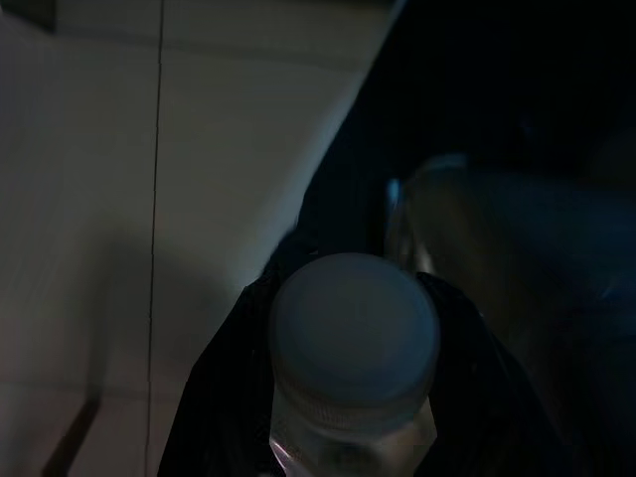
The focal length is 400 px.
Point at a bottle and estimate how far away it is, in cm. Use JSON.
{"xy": [354, 328], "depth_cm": 8.0}
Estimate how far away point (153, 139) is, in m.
0.59
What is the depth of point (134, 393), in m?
0.78
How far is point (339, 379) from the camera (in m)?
0.07
